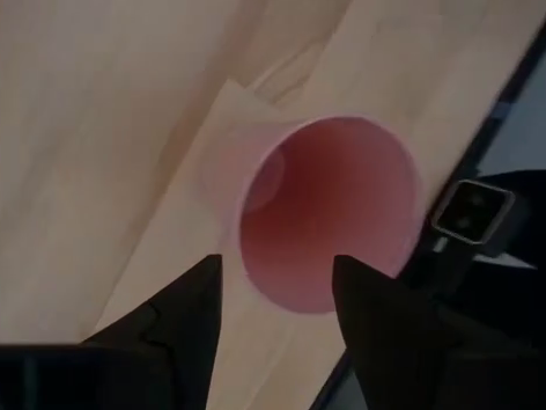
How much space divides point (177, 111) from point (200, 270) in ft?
0.49

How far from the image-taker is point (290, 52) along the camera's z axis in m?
0.24

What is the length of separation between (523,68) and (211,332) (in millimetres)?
354

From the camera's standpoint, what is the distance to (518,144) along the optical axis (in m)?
0.34

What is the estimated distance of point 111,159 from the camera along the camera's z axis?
0.687 feet

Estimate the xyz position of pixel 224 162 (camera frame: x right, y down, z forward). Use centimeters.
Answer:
(-3.0, -2.6, 23.0)

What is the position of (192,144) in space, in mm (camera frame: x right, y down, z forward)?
(-49, -37, 227)

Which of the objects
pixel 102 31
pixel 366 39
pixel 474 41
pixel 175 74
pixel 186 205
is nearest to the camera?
pixel 102 31

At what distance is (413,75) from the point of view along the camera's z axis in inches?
11.06

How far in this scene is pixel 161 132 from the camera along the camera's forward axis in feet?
0.71

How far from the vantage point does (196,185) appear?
0.770 feet

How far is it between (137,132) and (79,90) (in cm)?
3.7

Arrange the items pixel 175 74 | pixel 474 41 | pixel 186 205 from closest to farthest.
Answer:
pixel 175 74 → pixel 186 205 → pixel 474 41

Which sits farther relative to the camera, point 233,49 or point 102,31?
point 233,49

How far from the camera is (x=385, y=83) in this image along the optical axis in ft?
0.90

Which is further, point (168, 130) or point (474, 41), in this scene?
point (474, 41)

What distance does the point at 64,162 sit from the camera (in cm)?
19.9

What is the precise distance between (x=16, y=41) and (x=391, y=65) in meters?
0.23

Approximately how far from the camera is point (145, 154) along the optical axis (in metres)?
0.22

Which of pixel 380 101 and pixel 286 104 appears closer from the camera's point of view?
pixel 286 104

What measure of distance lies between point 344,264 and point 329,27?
0.634ft

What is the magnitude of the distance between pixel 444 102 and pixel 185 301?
0.952ft

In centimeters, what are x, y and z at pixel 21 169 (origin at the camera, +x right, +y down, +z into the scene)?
(-13.6, -1.9, 19.1)
